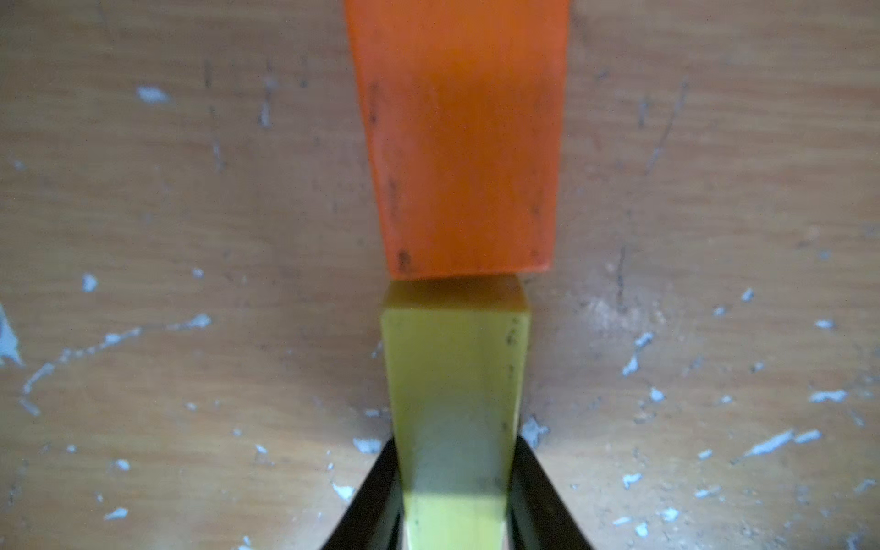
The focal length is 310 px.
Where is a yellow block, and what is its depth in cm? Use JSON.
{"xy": [447, 499], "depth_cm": 8.3}
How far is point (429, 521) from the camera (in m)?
0.086
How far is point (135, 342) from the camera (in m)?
0.077
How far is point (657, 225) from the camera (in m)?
0.064
